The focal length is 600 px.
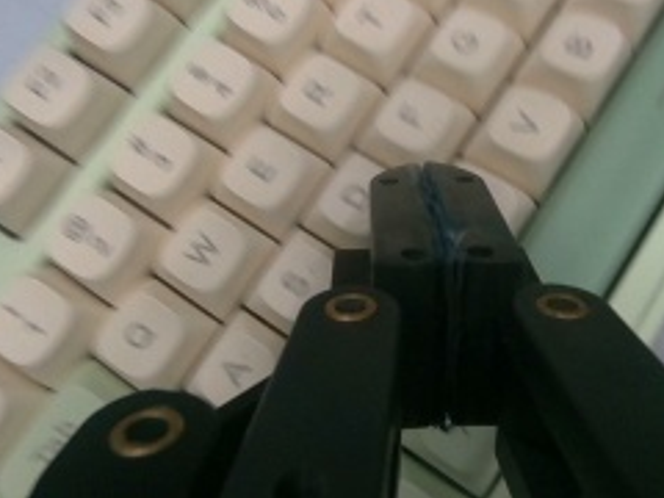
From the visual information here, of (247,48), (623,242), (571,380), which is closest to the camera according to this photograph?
(571,380)

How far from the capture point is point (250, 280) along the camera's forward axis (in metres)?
0.114

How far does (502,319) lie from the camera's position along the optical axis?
0.081 metres

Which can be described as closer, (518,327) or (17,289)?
(518,327)

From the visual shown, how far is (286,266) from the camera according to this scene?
11.0 cm

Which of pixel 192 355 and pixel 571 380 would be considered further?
pixel 192 355

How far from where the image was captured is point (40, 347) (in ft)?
0.371

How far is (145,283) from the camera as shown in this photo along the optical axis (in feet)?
0.382

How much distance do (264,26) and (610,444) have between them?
100 mm

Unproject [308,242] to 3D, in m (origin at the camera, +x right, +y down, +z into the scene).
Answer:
(-0.004, -0.001, 0.112)

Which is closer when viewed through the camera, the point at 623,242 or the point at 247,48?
the point at 623,242

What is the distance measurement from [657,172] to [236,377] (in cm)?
8.3

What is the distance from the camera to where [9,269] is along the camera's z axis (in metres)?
0.126

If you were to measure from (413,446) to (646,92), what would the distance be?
0.076 m

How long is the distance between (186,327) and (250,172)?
0.102ft

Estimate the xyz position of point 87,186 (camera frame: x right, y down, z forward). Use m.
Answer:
(-0.048, -0.012, 0.125)

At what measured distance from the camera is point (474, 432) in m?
0.093

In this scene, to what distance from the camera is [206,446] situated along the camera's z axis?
6.1 centimetres

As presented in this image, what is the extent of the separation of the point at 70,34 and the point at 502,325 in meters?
0.104

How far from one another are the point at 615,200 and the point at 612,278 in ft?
0.046

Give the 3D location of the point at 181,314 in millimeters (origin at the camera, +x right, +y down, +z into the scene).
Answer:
(-27, 12, 112)

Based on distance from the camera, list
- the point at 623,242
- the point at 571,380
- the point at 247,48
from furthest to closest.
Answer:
the point at 247,48
the point at 623,242
the point at 571,380

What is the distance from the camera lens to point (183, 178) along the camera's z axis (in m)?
0.117
